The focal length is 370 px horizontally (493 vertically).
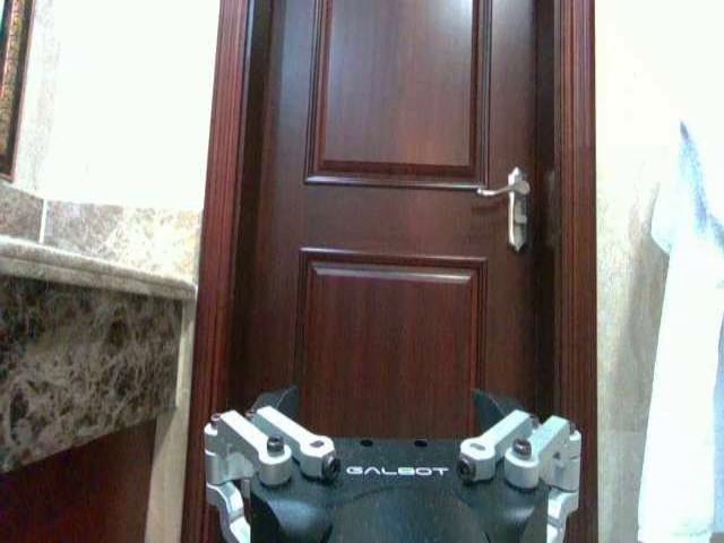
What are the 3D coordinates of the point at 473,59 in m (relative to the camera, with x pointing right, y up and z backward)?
(0.262, 0.407, -0.920)

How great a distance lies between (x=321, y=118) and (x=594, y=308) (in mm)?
700

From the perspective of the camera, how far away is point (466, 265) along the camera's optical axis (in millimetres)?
882

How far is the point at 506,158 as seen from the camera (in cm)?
89.6

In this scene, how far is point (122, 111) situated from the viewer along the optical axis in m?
0.893

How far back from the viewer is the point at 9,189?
2.420 feet

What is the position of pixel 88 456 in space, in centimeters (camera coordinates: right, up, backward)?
(-55.2, -26.7, -71.5)

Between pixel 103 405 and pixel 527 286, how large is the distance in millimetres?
856

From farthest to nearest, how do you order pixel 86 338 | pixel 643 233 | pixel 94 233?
pixel 94 233
pixel 643 233
pixel 86 338

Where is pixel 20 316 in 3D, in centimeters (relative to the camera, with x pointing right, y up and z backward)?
(-40.9, -3.6, -42.7)

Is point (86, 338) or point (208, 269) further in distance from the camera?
point (208, 269)

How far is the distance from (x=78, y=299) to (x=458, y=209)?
74.8cm

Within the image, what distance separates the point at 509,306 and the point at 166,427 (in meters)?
0.794

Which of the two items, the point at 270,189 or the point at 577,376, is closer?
the point at 577,376

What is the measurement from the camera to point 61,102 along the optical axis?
879 millimetres

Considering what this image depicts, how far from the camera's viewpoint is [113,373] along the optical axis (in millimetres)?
587

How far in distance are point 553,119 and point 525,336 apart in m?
0.377

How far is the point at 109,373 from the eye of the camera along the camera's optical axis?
0.576 meters

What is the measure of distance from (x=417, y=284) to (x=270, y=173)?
422 mm

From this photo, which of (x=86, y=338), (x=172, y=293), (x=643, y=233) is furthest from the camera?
(x=643, y=233)

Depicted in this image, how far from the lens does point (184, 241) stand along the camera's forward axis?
849 mm

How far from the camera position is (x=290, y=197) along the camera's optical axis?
36.14 inches
